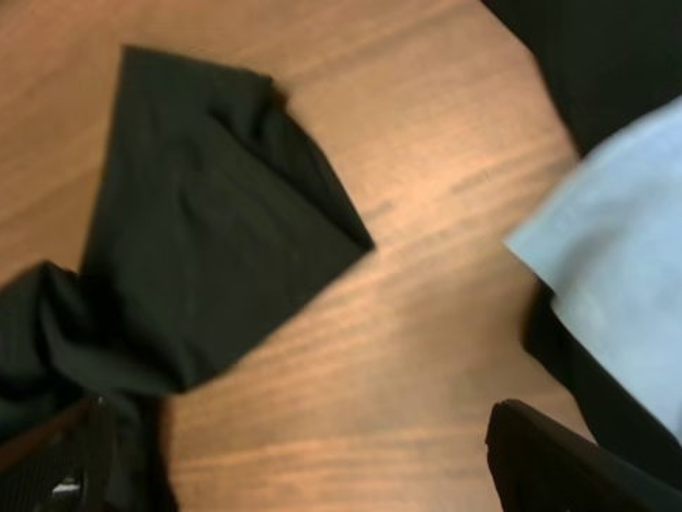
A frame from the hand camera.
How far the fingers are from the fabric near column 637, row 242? About 18.0 centimetres
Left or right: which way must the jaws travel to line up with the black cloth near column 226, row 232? Left
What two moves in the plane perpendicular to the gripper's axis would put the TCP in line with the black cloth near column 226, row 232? Left 4.7 centimetres, down 3.7 centimetres
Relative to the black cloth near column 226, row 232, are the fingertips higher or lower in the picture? Lower
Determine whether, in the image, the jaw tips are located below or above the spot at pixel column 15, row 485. Above
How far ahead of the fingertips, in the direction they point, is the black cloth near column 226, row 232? About 19.6 centimetres
